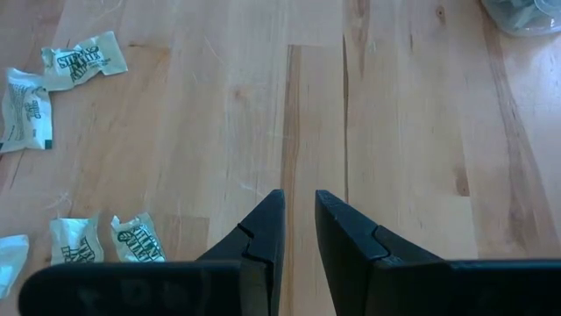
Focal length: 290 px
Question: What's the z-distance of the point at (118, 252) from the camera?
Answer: 16.6 centimeters

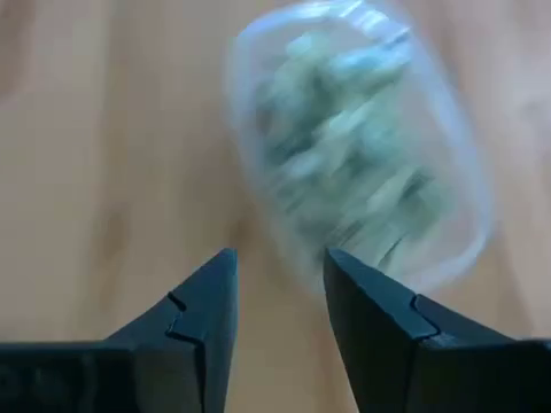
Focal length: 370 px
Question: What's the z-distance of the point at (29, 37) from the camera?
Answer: 22.2 centimeters

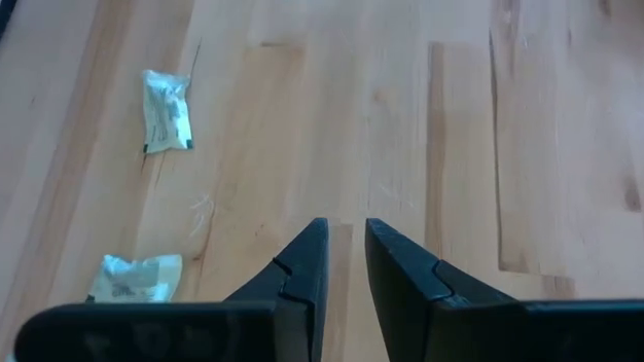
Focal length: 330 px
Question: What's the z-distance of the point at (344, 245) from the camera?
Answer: 20.2 centimeters

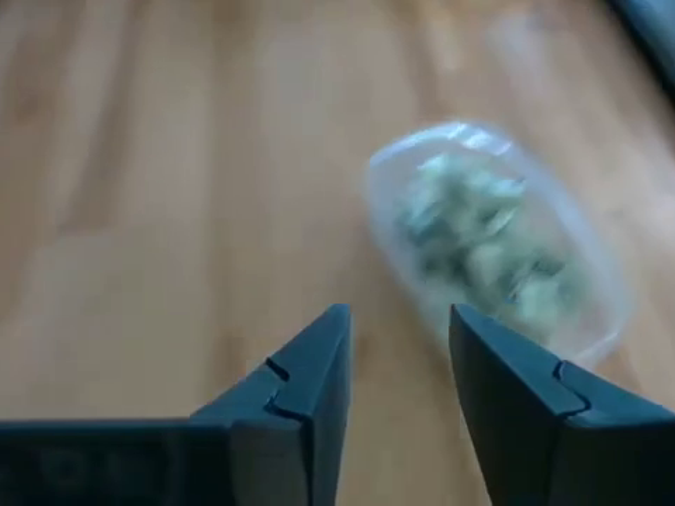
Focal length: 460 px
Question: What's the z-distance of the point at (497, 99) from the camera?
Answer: 34.0 centimeters

